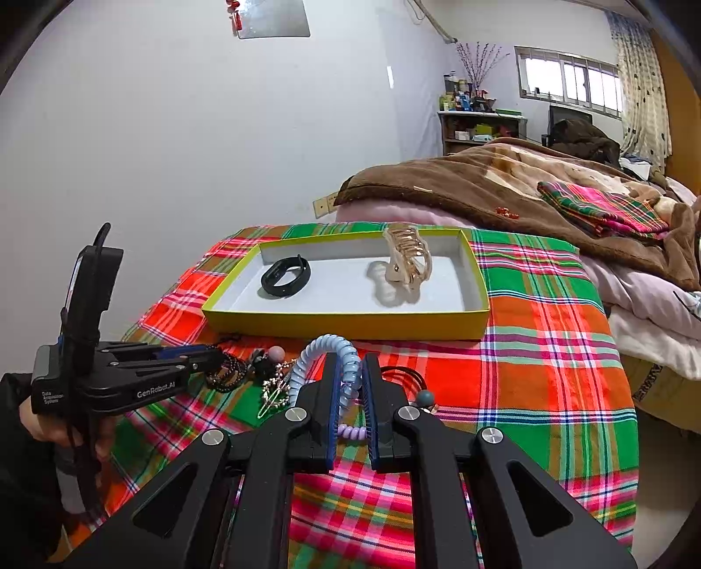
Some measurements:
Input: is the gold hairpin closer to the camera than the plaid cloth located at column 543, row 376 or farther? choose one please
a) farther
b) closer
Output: a
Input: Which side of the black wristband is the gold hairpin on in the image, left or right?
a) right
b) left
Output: a
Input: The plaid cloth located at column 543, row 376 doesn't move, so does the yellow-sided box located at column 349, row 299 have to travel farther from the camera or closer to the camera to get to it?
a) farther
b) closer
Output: b
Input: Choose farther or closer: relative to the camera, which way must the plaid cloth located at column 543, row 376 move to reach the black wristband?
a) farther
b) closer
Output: a
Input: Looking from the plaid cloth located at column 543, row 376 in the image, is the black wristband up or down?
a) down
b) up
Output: b
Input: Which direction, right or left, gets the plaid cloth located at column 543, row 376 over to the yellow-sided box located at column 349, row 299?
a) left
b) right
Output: a
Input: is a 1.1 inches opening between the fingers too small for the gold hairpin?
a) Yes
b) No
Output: a
